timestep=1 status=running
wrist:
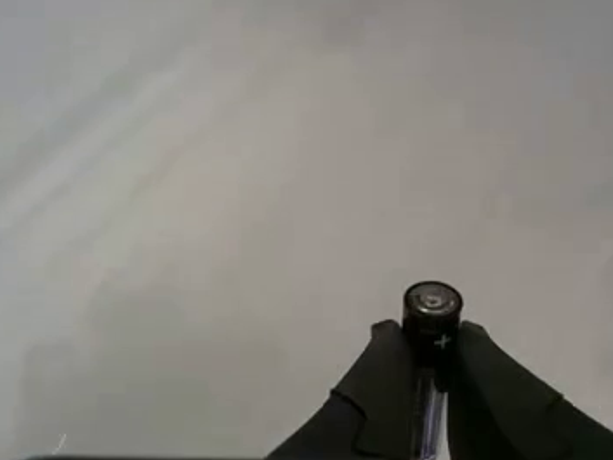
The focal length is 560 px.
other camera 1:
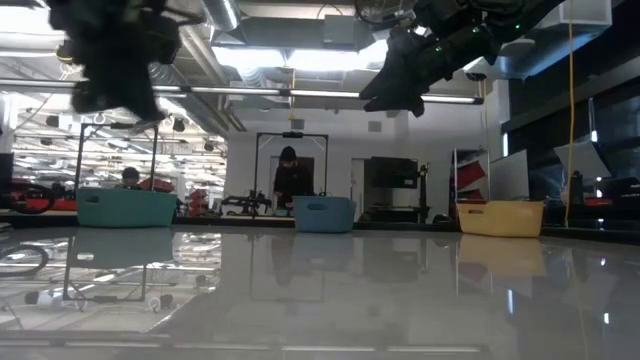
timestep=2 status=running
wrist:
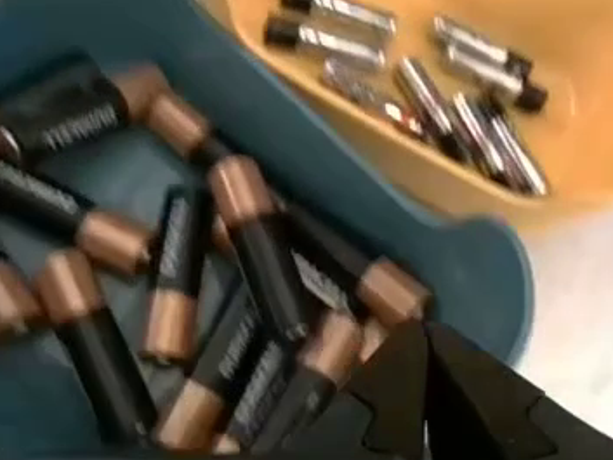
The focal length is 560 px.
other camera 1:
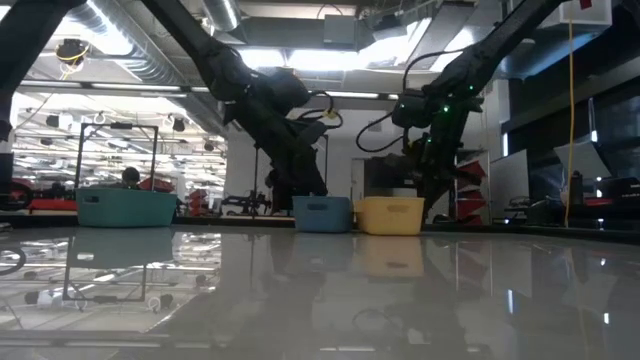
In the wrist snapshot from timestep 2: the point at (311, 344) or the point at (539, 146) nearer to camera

The point at (311, 344).

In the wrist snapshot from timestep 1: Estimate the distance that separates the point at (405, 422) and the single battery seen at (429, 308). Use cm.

Approx. 3.3 cm.

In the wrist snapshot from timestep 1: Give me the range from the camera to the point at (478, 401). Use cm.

Approx. 7.0 cm.

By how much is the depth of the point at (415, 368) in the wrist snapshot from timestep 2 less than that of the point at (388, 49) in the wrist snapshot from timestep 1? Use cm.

17.1 cm.

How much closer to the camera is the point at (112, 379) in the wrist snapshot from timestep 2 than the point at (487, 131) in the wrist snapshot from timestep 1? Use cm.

12.1 cm.

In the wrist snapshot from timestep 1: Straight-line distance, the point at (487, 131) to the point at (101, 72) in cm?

Approx. 16.7 cm.

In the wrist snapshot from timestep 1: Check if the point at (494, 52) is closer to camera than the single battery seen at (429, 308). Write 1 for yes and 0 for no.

0

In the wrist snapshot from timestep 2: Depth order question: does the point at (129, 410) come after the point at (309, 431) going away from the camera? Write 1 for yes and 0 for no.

1

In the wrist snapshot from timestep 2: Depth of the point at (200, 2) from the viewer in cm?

Approx. 15.7 cm.

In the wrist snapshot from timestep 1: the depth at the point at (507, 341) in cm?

Approx. 24.8 cm.

